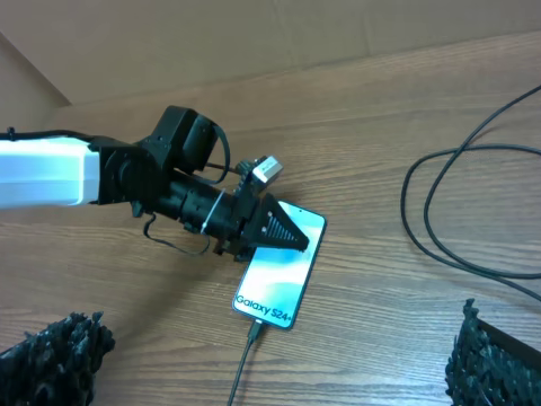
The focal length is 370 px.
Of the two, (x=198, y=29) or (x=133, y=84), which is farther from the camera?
(x=133, y=84)

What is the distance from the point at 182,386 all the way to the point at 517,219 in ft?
1.458

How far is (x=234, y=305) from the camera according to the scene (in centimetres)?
46.3

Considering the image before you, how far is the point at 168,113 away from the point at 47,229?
471 millimetres

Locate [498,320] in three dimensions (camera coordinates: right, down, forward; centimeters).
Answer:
(23.2, 11.9, 36.2)

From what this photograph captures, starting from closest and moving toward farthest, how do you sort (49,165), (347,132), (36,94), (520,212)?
(49,165)
(520,212)
(347,132)
(36,94)

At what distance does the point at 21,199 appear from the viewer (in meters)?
0.301

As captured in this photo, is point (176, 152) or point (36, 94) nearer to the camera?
point (176, 152)

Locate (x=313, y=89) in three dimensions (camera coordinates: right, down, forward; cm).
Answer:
(8.1, -20.9, 67.1)

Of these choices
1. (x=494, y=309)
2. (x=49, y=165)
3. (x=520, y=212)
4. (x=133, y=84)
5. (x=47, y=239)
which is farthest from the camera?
(x=133, y=84)

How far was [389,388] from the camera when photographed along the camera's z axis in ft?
1.200

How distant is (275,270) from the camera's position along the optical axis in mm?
475

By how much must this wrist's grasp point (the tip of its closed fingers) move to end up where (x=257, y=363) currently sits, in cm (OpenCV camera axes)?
(-1.7, 15.4, 33.4)

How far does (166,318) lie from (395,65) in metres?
0.551

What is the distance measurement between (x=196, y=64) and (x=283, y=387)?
0.659 metres

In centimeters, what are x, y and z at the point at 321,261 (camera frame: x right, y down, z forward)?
(6.7, 7.5, 47.2)

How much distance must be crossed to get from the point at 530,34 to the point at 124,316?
2.472ft

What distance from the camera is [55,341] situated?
3.08 inches

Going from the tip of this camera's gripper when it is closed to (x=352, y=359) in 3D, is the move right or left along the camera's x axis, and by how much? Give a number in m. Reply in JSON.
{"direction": "right", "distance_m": 0.087}

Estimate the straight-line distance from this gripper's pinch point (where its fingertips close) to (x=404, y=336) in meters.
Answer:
0.343

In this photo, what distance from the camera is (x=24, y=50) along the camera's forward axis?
0.891 metres

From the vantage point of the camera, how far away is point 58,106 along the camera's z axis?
1.045 meters

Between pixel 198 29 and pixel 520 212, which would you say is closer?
pixel 520 212

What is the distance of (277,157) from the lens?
0.607 metres

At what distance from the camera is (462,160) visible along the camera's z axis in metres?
0.477

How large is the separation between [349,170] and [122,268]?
0.393 m

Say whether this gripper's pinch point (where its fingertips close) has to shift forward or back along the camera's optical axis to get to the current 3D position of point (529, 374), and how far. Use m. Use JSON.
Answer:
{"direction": "back", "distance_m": 0.028}
